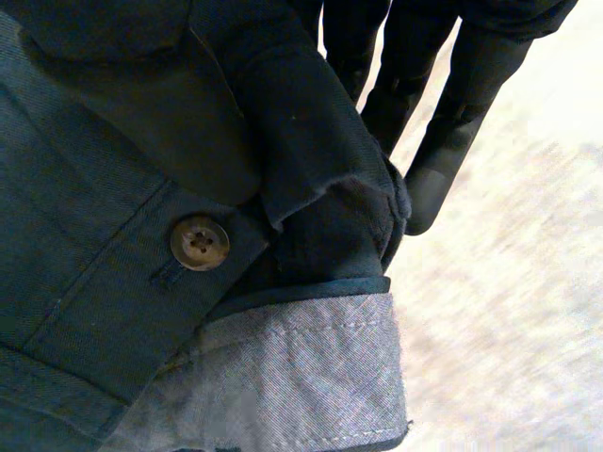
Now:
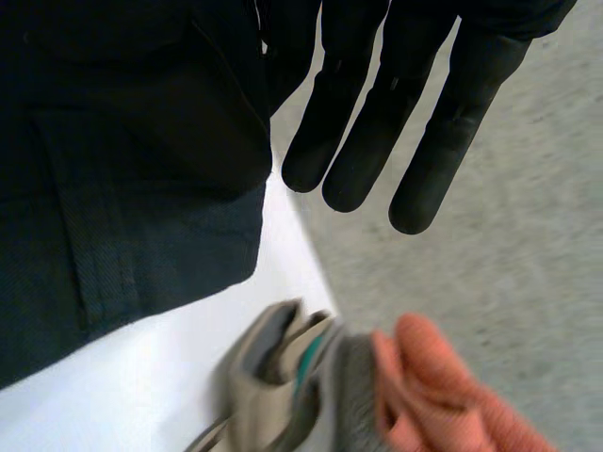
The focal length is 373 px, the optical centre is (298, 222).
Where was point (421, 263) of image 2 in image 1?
[457, 389]
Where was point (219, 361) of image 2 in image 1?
out of view
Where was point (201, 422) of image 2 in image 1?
out of view
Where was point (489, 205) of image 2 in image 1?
[495, 326]
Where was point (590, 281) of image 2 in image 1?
out of view
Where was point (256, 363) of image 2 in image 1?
out of view
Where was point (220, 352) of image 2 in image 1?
out of view
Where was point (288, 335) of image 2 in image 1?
out of view
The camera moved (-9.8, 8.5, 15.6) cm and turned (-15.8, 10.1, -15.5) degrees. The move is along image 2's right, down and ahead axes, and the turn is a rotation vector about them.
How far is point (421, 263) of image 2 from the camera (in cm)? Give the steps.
Match in image 1: (457, 389)
Lens distortion: small
Corrected for the turn = (457, 389) rotated by (15.8, -10.1, 15.5) degrees = (344, 295)
Disparity in x = 344 − 421 = -77 px
Pixels from centre = 344 − 298 = 46 px
Depth = (focal length × move right − pixels from centre × move ahead) / disparity = (373 × (-9.8) − 46 × 15.6) / (-77) = (-3655.4 − 717.6) / (-77) = -4373 / (-77) = 56.8 cm
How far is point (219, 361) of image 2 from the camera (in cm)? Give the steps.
Match in image 1: out of view, so can't triangulate
Depth ≈ 27.3 cm
